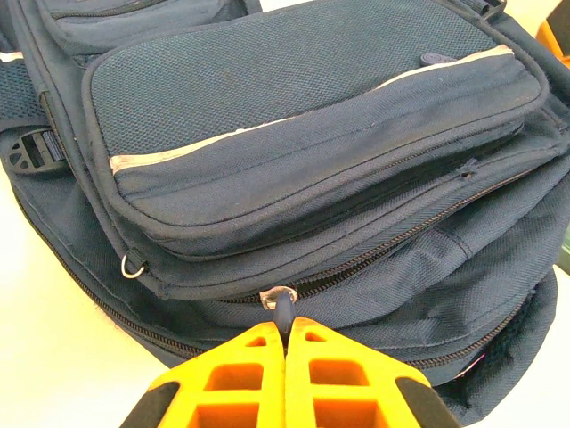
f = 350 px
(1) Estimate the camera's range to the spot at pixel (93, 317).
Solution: The camera is 20.6 cm from the spot at pixel (93, 317).
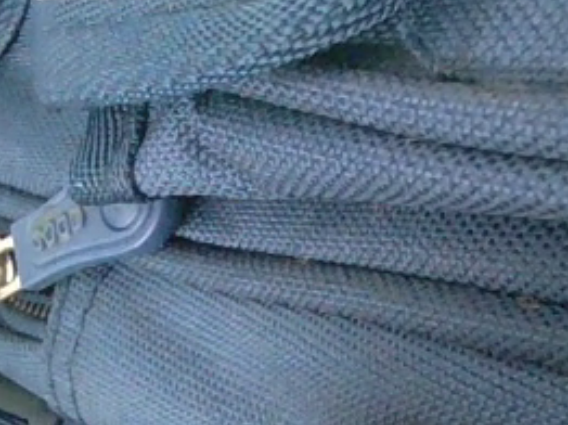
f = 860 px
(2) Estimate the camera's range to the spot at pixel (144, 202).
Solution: The camera is 10.4 cm from the spot at pixel (144, 202).
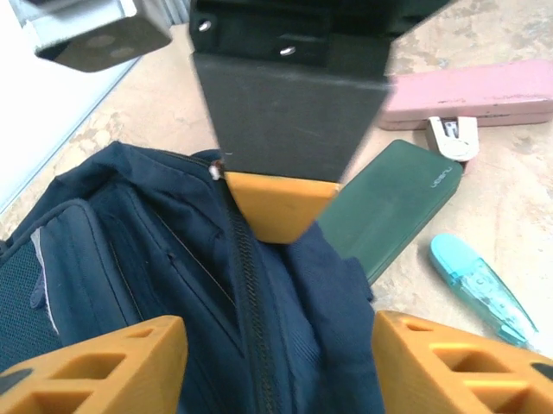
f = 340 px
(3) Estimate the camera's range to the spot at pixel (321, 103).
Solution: The camera is 9.6 cm from the spot at pixel (321, 103).
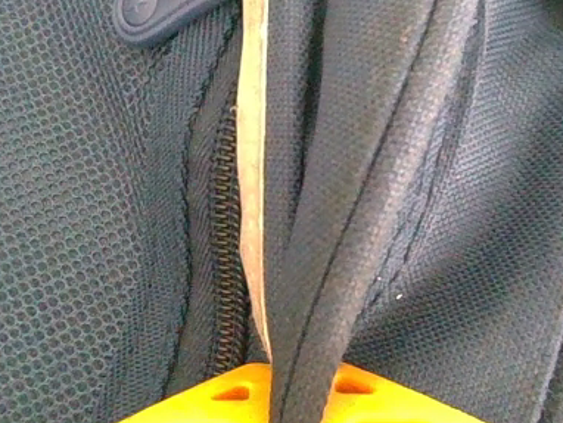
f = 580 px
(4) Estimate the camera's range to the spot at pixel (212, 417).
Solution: The camera is 7.4 cm from the spot at pixel (212, 417).
